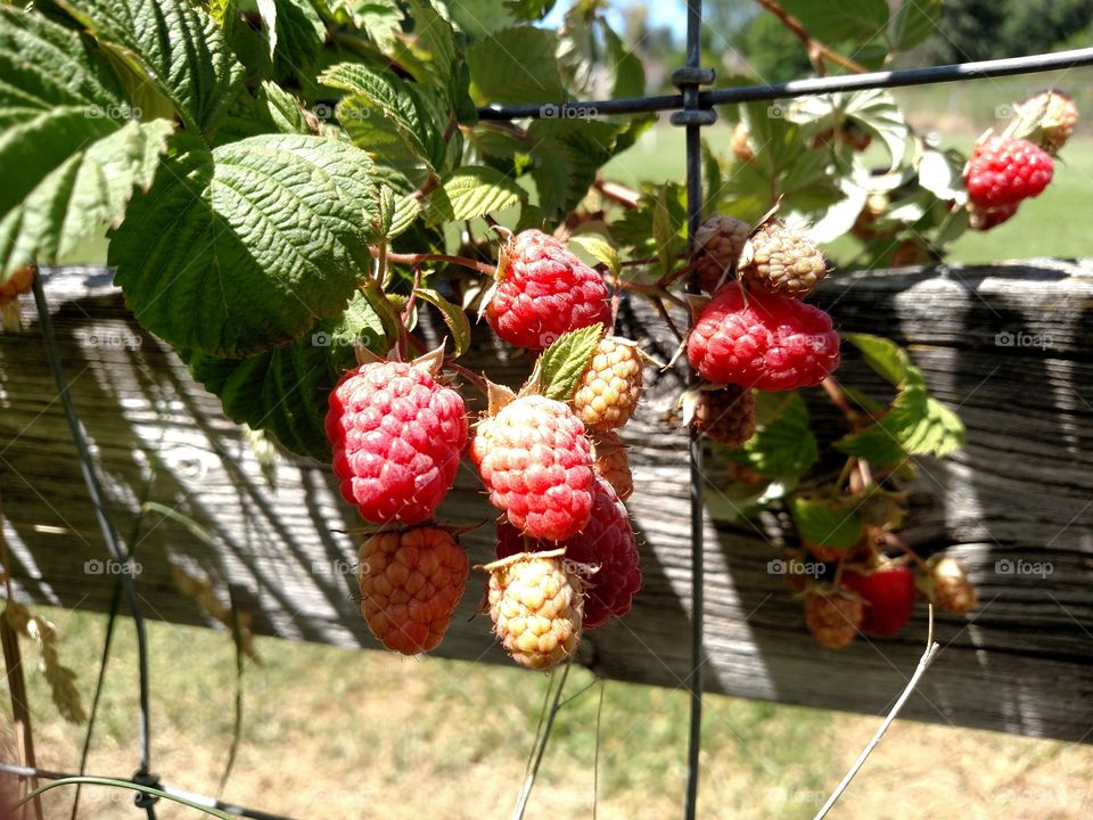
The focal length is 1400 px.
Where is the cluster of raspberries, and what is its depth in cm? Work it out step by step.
Position in the image: (514, 466)
Opposite edges: (432, 647), (551, 237)
Apparent size = sqrt((551 - 432)**2 + (647 - 237)**2) = 427 px
Real size ~ 6.3 cm
Distance = focal length * real size / apparent size = 1400 * 6.3 / 427 = 20.7 cm
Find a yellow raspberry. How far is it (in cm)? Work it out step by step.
Position in the image: (535, 607)
Opposite edges: (523, 552), (549, 667)
Apparent size = sqrt((549 - 523)**2 + (667 - 552)**2) = 118 px
Real size ~ 1.7 cm
Distance = focal length * real size / apparent size = 1400 * 1.7 / 118 = 20.2 cm
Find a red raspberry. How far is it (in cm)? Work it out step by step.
Position in the image: (395, 441)
Opposite edges: (387, 362), (404, 523)
Apparent size = sqrt((404 - 387)**2 + (523 - 362)**2) = 162 px
Real size ~ 2.3 cm
Distance = focal length * real size / apparent size = 1400 * 2.3 / 162 = 19.9 cm
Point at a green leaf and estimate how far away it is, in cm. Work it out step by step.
Position in the image: (246, 242)
Opposite edges: (125, 294), (374, 187)
Apparent size = sqrt((374 - 125)**2 + (294 - 187)**2) = 271 px
Real size ~ 4.0 cm
Distance = focal length * real size / apparent size = 1400 * 4.0 / 271 = 20.7 cm
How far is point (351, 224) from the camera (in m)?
0.204
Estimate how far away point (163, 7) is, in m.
0.210
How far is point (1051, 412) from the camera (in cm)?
27.2
